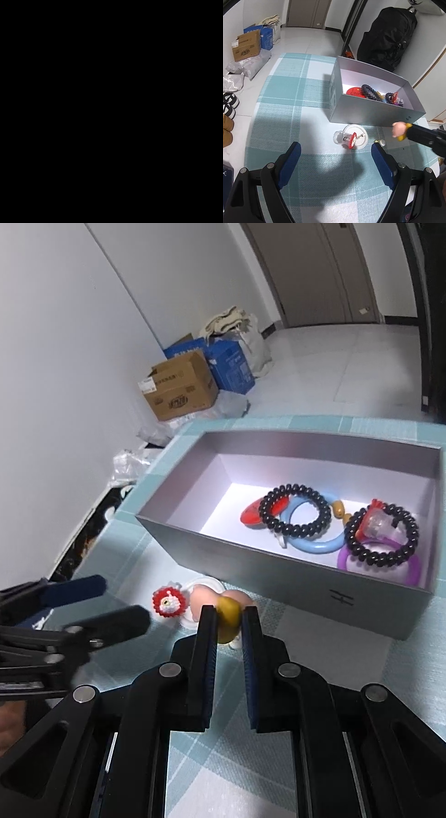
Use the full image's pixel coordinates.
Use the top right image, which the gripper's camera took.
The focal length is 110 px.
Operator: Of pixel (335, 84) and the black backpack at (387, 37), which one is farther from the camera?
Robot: The black backpack at (387, 37)
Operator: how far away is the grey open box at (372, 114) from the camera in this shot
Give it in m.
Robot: 0.148m
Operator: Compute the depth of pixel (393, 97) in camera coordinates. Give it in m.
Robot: 0.206m
